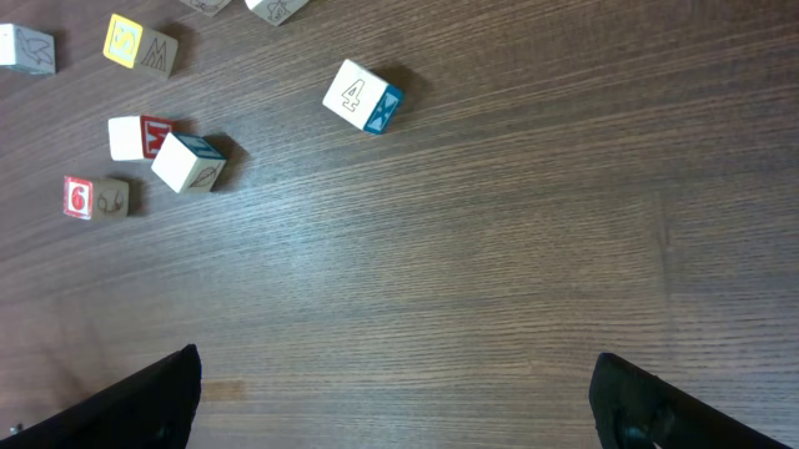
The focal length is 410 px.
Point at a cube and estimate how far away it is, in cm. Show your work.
Location: (26, 44)
Edges: (28, 29), (28, 72)
Span in the image = 72 − 29 = 43 px
Actual span ≈ 3.3 cm
Depth = focal length × actual span / span in the image = 410 × 3.3 / 43 = 31.5 cm
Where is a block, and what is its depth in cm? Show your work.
Location: (362, 99)
Edges: (333, 81), (392, 116)
Span in the image = √((392 − 333)² + (116 − 81)²) = 69 px
Actual span ≈ 4.0 cm
Depth = focal length × actual span / span in the image = 410 × 4.0 / 69 = 23.8 cm
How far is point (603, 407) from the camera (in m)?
0.09
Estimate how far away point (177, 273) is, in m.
0.32
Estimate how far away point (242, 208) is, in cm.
29.4
